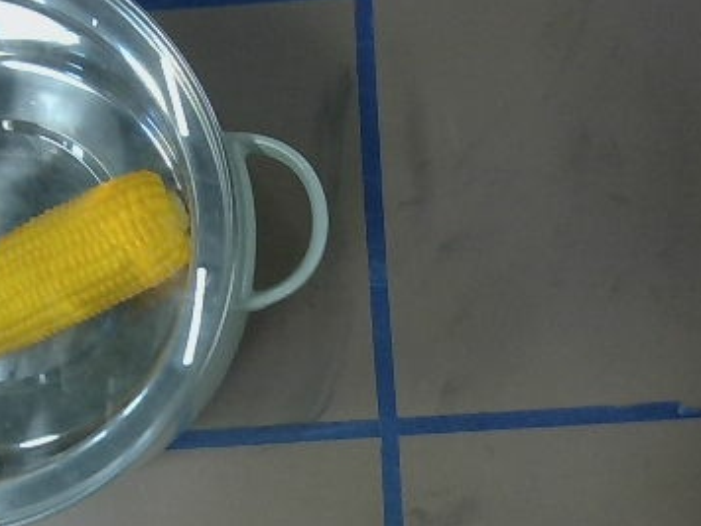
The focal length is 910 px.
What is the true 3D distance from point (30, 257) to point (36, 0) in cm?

Estimated: 11cm.

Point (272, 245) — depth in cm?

Maybe 48cm.

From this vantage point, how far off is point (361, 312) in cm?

It's roughly 49cm from the lens.

